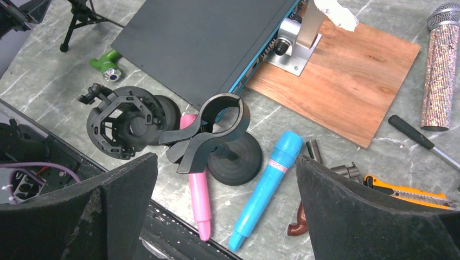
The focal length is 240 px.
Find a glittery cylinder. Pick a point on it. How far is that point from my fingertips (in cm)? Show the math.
Where the fingertips would meet: at (225, 158), depth ≈ 14.9 cm
Glittery cylinder: at (440, 79), depth ≈ 39.6 cm
Ahead = object depth − fingertip depth = 39.6 − 14.9 = 24.7 cm
Right of the fingertips ≈ 35.6 cm
Down from the fingertips ≈ -10.2 cm
Total distance = √(ahead² + right² + down²) = √(24.7² + 35.6² + (-10.2)²) = 44.5 cm
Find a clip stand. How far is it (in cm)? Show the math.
Pixel: (193, 154)
Edge pixels: (179, 173), (247, 128)
Span in the image = √((247 − 179)² + (173 − 128)²) = 82 px
Actual span ≈ 8.3 cm
Depth = focal length × actual span ÷ span in the image = 240 × 8.3 ÷ 82 = 24.3 cm
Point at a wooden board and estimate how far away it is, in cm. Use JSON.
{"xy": [342, 92], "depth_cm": 44.2}
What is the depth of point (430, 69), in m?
0.410
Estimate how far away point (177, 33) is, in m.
0.476
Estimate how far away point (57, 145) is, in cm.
53.5
